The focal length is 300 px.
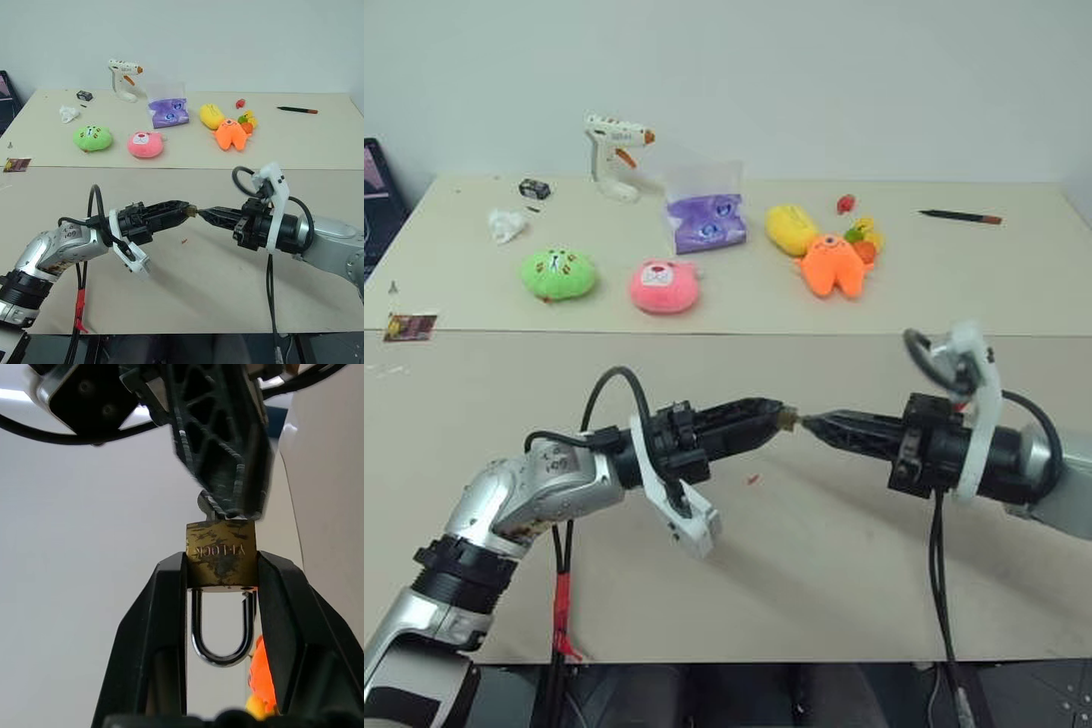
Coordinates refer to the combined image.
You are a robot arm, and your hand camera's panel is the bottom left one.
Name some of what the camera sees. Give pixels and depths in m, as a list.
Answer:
- brass padlock (220, 555): 0.096 m

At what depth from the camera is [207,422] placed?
0.085 metres

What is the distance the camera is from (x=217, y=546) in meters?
0.097

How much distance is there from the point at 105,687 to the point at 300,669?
41 mm

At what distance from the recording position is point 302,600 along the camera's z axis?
0.225 ft

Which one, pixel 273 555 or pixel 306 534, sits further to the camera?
pixel 306 534

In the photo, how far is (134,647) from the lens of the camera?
63 mm

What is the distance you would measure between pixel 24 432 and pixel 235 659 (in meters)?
0.145

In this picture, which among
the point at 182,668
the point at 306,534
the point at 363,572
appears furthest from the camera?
the point at 306,534

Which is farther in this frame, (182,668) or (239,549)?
(239,549)

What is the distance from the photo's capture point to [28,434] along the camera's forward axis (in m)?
0.152

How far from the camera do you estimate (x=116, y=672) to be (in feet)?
0.200

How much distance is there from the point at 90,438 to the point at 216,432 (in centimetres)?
9.7

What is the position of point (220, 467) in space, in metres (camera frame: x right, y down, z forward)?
(0.012, -0.025, 0.093)

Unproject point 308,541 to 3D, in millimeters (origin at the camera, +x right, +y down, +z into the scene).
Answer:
(168, -6, 389)

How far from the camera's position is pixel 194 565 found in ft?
0.321

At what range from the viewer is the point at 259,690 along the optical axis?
402mm
